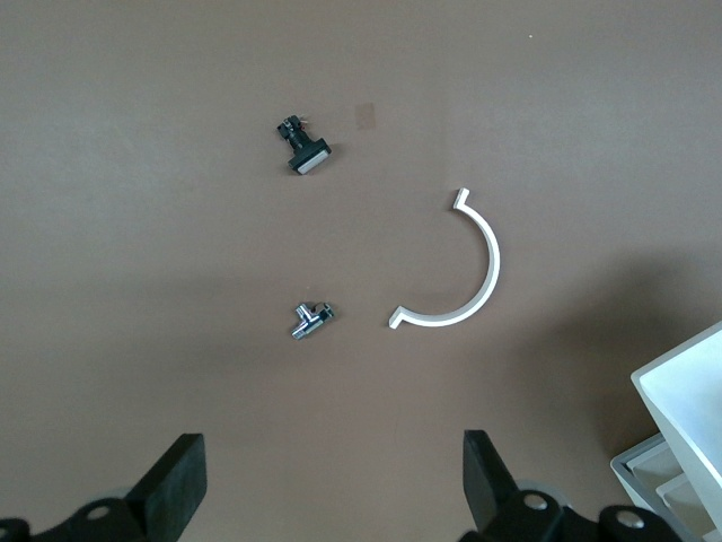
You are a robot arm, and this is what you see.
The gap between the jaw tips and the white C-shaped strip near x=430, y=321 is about 40.0 centimeters.
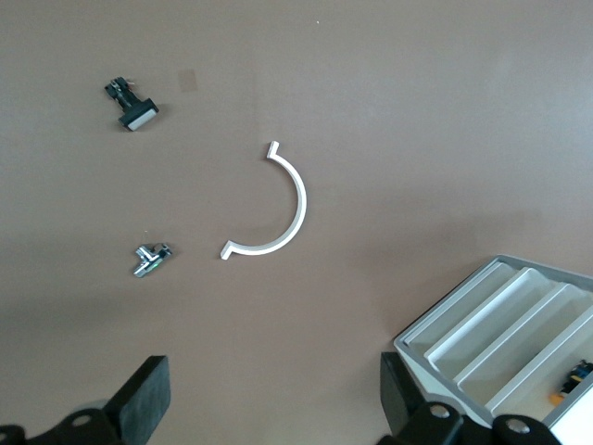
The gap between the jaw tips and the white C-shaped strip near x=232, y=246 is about 39.5 centimeters.
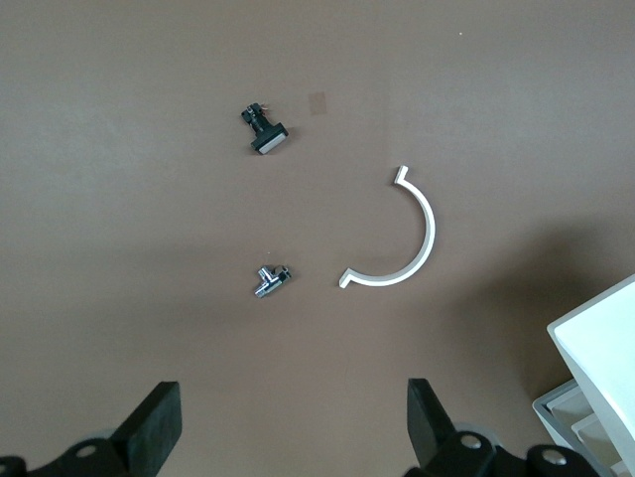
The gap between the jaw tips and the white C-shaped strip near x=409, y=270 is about 41.6 centimeters.
